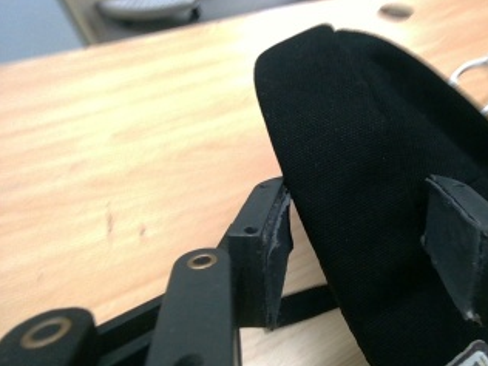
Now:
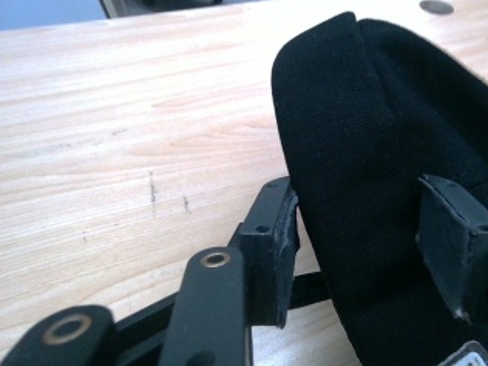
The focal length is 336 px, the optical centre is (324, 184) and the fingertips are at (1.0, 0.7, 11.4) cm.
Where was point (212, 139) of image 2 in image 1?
[169, 165]
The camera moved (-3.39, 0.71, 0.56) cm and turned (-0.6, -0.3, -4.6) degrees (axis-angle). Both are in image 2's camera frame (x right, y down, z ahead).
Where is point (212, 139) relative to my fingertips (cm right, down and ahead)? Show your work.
In image 1: (169, 165)
Lens distortion: small
Corrected for the turn = (169, 165) rotated by (0.6, 0.3, 4.6) degrees = (173, 149)
Parallax in x = 173 - 212 = -39 px
Pixels from centre = 173 - 324 = -151 px
Depth = (focal length × move right - pixels from centre × move ahead) / parallax = (336 × (-3.39) - (-151) × 0.56) / (-39) = (-1139.04 - (-84.56)) / (-39) = -1054.48 / (-39) = 27.0 cm
Right of the camera = (x - centre x) × depth / focal length = (212 - 324) × 27.0 / 336 = -9.0 cm
Down from the camera = (y - centre y) × depth / focal length = (139 - 184) × 27.0 / 336 = -3.6 cm
From the fingertips = (right, down, depth) - fingertips = (-9.0, -3.6, 27.0) - (1.0, 0.7, 11.4) = (-10.0, -4.3, 15.6) cm
Is that point where the fingertips would close? no
